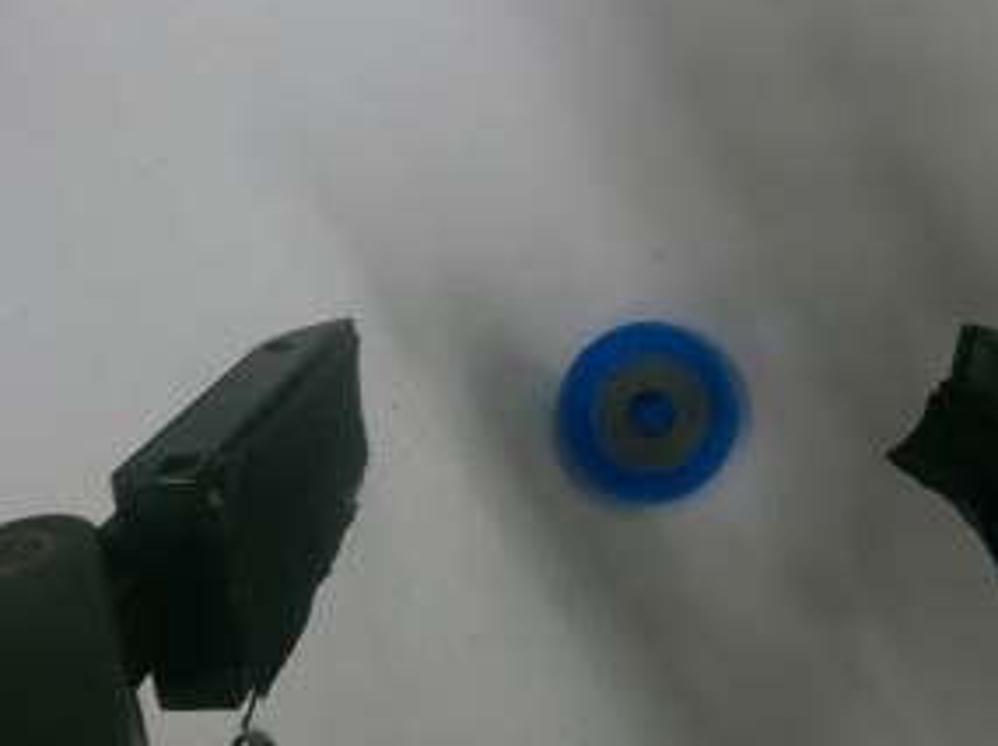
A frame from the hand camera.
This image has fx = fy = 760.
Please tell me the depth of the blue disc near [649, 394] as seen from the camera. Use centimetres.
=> About 12.4 centimetres.
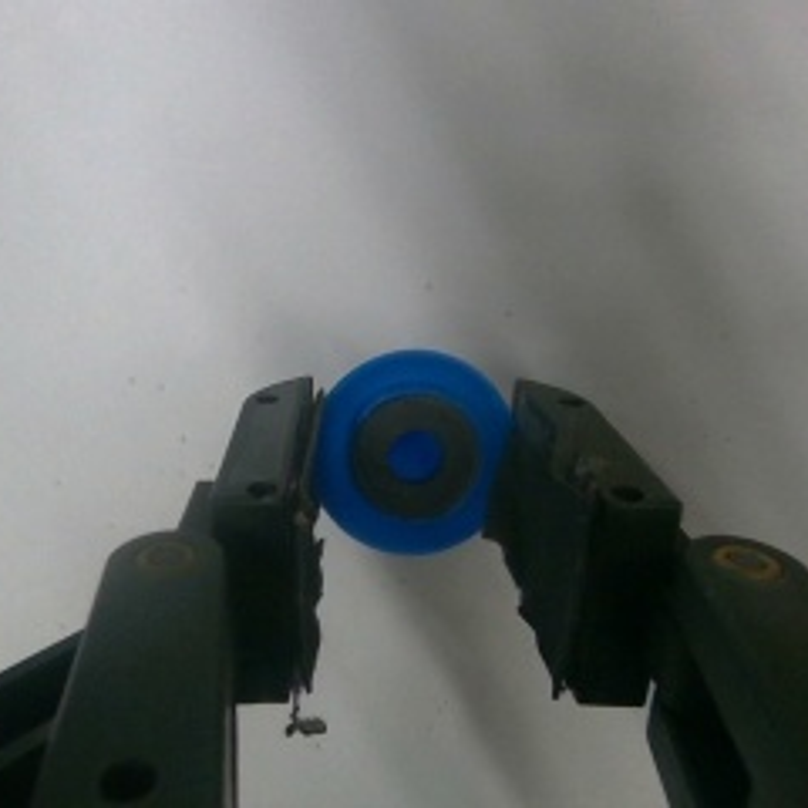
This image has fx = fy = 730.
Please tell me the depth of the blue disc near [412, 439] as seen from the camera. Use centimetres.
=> About 8.6 centimetres.
